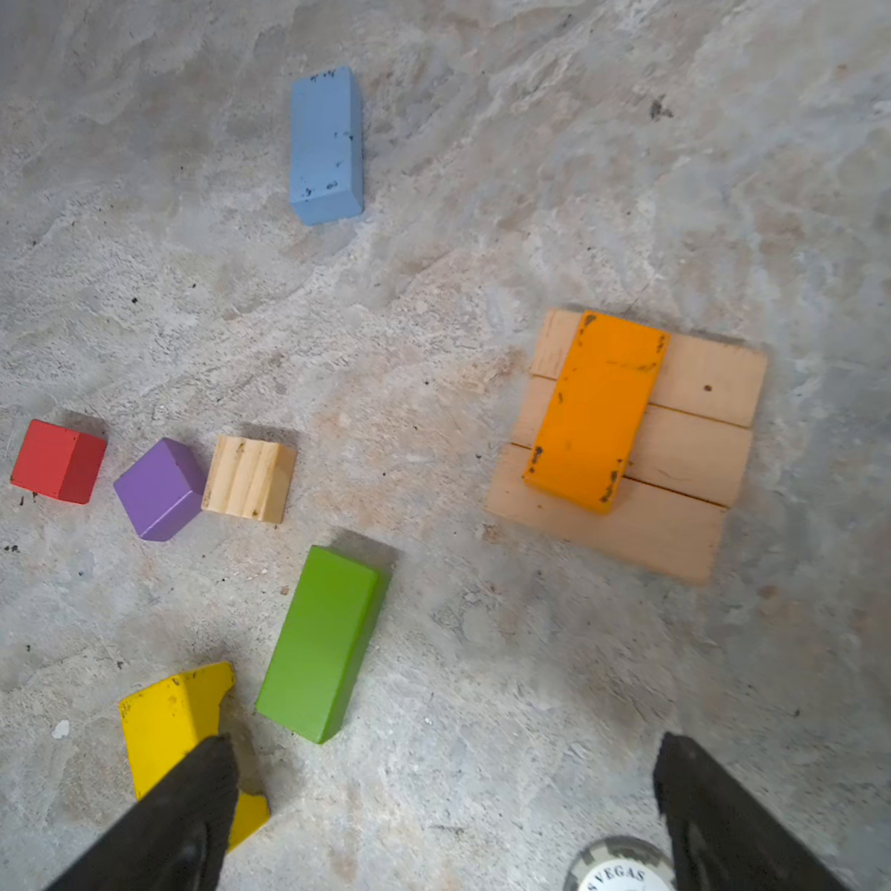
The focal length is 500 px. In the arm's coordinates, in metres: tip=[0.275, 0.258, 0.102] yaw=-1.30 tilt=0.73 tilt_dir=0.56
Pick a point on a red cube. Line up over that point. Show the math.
Red cube: pixel (58, 461)
Going straight down, the gripper lands at: (499, 687)
Gap right in the picture ~ -0.193 m
Gap up in the picture ~ 0.088 m
Picture right, in the arm's axes = (cos(yaw), sin(yaw)) = (cos(-1.30), sin(-1.30)) = (0.267, -0.964)
Picture up, in the arm's axes = (-sin(yaw), cos(yaw)) = (0.964, 0.267)
Move = gap right * picture right + gap up * picture up = -0.193 * (0.267, -0.964) + 0.088 * (0.964, 0.267) = (0.033, 0.210) m
Target = tip + move = (0.275, 0.258) + (0.033, 0.210) = (0.308, 0.468) m
Distance to move = sqrt(0.033**2 + 0.210**2) = 0.213 m
Lined up before moving (within 0.02 m)? 0.213 >= 0.02, so no
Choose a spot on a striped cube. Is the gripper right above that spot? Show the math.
Striped cube: pixel (250, 479)
Going straight down, the gripper lands at: (499, 687)
Gap right in the picture ~ -0.095 m
Gap up in the picture ~ 0.074 m
Picture right, in the arm's axes = (cos(yaw), sin(yaw)) = (cos(-1.30), sin(-1.30)) = (0.267, -0.964)
Picture up, in the arm's axes = (-sin(yaw), cos(yaw)) = (0.964, 0.267)
Move = gap right * picture right + gap up * picture up = -0.095 * (0.267, -0.964) + 0.074 * (0.964, 0.267) = (0.046, 0.111) m
Target = tip + move = (0.275, 0.258) + (0.046, 0.111) = (0.321, 0.369) m
Distance to move = sqrt(0.046**2 + 0.111**2) = 0.120 m
Lined up (within 0.02 m)? 0.120 >= 0.02, so no
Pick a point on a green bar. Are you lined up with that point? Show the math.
Green bar: pixel (321, 644)
Going straight down, the gripper lands at: (499, 687)
Gap right in the picture ~ -0.061 m
Gap up in the picture ~ 0.015 m
Picture right, in the arm's axes = (cos(yaw), sin(yaw)) = (cos(-1.30), sin(-1.30)) = (0.267, -0.964)
Picture up, in the arm's axes = (-sin(yaw), cos(yaw)) = (0.964, 0.267)
Move = gap right * picture right + gap up * picture up = -0.061 * (0.267, -0.964) + 0.015 * (0.964, 0.267) = (-0.002, 0.063) m
Target = tip + move = (0.275, 0.258) + (-0.002, 0.063) = (0.273, 0.321) m
Distance to move = sqrt((-0.002)**2 + 0.063**2) = 0.063 m
Lined up (within 0.02 m)? 0.063 >= 0.02, so no
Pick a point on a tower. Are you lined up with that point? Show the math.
Tower: pixel (644, 532)
Going straight down, the gripper lands at: (499, 687)
Gap right in the picture ~ 0.052 m
Gap up in the picture ~ 0.048 m
Picture right, in the arm's axes = (cos(yaw), sin(yaw)) = (cos(-1.30), sin(-1.30)) = (0.267, -0.964)
Picture up, in the arm's axes = (-sin(yaw), cos(yaw)) = (0.964, 0.267)
Move = gap right * picture right + gap up * picture up = 0.052 * (0.267, -0.964) + 0.048 * (0.964, 0.267) = (0.060, -0.037) m
Target = tip + move = (0.275, 0.258) + (0.060, -0.037) = (0.335, 0.221) m
Distance to move = sqrt(0.060**2 + (-0.037)**2) = 0.070 m
Lined up (within 0.02 m)? 0.070 >= 0.02, so no
